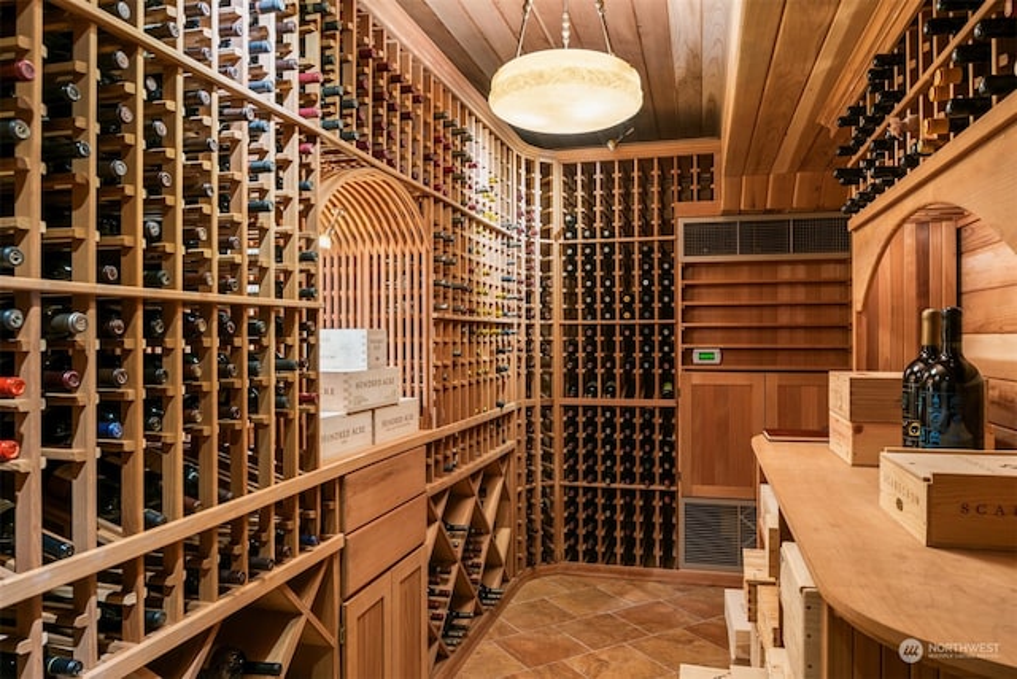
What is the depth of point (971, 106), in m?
1.269
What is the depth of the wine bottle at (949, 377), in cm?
159.4
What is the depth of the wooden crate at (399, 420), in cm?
294.0
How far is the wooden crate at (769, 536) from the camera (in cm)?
202.5
